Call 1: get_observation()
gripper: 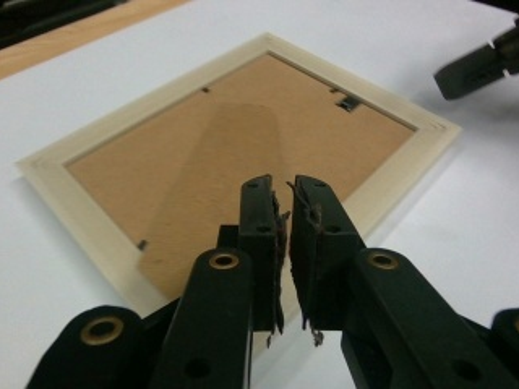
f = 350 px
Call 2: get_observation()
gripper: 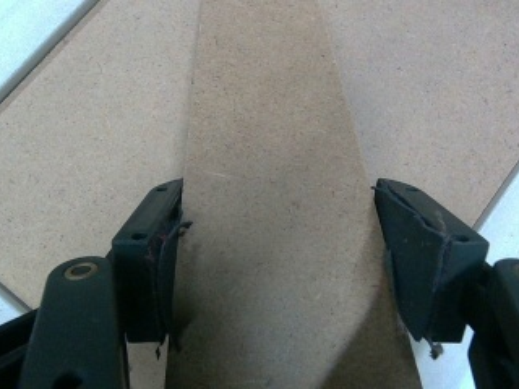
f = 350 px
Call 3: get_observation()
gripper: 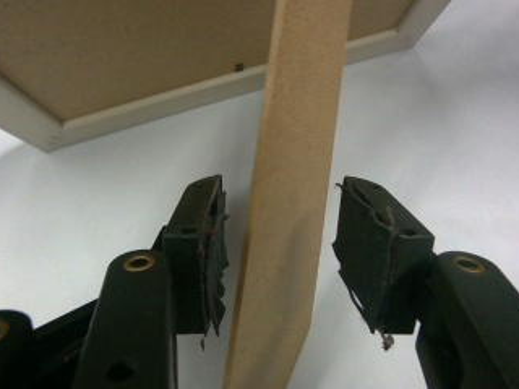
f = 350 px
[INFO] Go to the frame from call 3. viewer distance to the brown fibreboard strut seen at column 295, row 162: 0.096 metres
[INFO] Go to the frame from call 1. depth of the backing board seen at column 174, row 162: 0.245 metres
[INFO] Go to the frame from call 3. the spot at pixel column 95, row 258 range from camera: 0.177 metres
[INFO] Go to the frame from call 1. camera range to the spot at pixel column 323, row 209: 0.085 metres
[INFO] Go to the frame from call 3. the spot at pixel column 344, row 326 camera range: 0.153 metres
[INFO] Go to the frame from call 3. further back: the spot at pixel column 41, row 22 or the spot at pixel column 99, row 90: the spot at pixel column 99, row 90
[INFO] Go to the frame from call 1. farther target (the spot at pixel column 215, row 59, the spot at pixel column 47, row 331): the spot at pixel column 215, row 59
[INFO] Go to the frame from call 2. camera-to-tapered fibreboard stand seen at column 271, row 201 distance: 0.094 metres
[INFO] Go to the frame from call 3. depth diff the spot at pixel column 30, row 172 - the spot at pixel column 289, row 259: 0.108 metres
